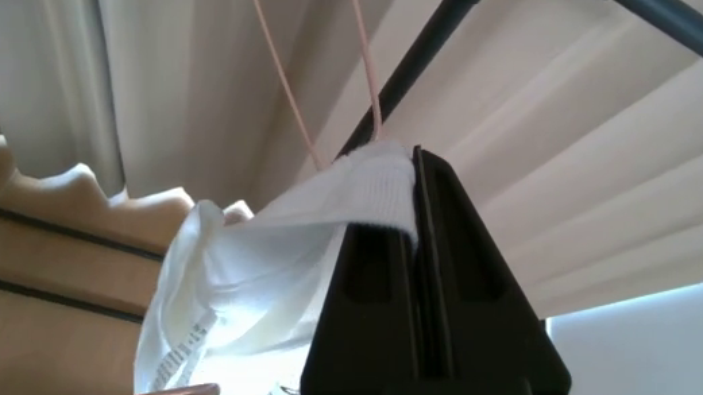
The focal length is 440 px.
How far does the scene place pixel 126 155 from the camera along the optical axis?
1043mm

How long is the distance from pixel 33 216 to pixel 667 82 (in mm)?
1407

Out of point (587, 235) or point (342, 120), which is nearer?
point (342, 120)

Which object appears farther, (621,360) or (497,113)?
(621,360)

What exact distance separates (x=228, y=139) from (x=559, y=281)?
0.972 metres

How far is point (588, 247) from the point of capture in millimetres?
1031

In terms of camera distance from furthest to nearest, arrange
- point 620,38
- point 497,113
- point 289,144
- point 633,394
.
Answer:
point 633,394 → point 289,144 → point 497,113 → point 620,38

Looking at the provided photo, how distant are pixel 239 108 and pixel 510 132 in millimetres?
524

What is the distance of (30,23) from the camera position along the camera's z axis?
2.523 ft

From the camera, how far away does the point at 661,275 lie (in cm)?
106.6

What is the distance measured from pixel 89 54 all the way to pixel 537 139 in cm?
77.9

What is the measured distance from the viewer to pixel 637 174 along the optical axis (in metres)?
0.760

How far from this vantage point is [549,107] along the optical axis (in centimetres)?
67.1

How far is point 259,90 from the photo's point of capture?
834 mm

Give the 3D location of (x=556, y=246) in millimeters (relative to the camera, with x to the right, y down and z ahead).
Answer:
(506, 120, 1058)

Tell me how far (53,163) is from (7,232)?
0.652 ft

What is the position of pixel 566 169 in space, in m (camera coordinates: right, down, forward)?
(0.398, -0.052, 0.789)

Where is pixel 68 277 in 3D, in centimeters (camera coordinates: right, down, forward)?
(-71.5, 20.1, 114.7)

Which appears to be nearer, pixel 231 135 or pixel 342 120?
pixel 342 120

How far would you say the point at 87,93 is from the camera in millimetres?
858

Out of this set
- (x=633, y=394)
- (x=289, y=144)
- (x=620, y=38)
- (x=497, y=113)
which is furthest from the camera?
(x=633, y=394)

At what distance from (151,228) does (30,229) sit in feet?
0.923

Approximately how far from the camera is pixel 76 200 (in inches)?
48.30
